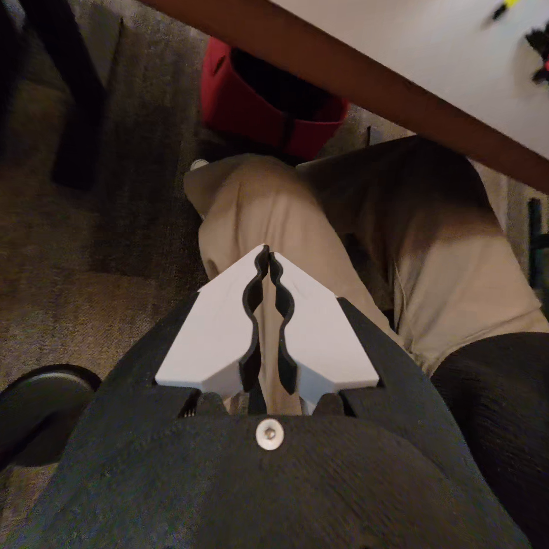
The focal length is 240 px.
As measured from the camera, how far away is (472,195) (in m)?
0.36

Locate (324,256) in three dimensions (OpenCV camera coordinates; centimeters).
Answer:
(5.6, -2.0, 26.2)

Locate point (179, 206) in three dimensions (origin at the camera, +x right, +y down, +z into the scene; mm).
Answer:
(-305, -220, 760)

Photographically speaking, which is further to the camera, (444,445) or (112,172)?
(112,172)

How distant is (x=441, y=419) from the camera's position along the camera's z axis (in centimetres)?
5.7

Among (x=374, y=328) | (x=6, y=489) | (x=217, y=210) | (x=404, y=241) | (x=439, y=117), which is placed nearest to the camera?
(x=374, y=328)

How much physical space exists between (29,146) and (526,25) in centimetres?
99.6

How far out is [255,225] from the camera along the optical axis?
24.9 centimetres

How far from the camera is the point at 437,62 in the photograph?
169mm

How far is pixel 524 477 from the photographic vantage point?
0.18m

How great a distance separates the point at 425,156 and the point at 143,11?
1.00 metres

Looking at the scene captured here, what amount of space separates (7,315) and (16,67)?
0.66 metres

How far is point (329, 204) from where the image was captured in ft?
1.51

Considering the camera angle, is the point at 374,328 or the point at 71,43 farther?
the point at 71,43

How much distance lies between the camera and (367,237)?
0.42 m

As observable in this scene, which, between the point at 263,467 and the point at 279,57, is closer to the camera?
the point at 263,467

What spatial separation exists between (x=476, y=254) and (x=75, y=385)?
36.00 inches

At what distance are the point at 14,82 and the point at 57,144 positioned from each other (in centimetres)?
18.1

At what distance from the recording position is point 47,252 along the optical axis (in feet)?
2.08

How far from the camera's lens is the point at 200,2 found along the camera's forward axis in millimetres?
126

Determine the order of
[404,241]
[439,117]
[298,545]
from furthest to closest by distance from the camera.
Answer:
[404,241] > [439,117] > [298,545]

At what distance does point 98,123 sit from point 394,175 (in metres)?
0.83

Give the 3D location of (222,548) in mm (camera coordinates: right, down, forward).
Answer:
(-8, 43, 37)
